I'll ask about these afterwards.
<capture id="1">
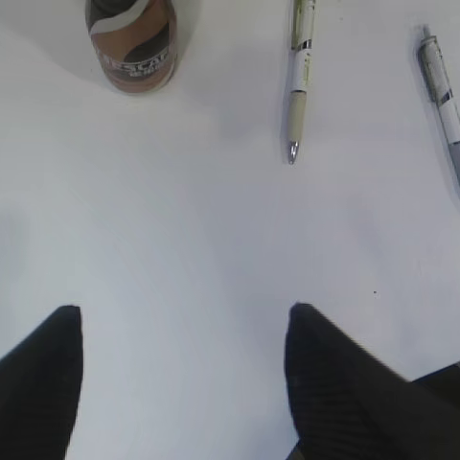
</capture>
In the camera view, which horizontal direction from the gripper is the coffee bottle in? left
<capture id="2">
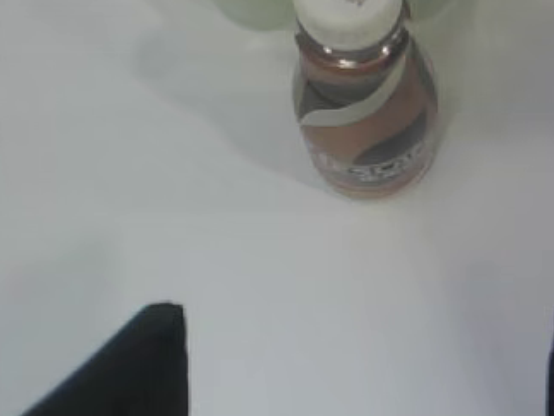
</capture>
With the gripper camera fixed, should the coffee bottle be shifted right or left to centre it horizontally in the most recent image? left
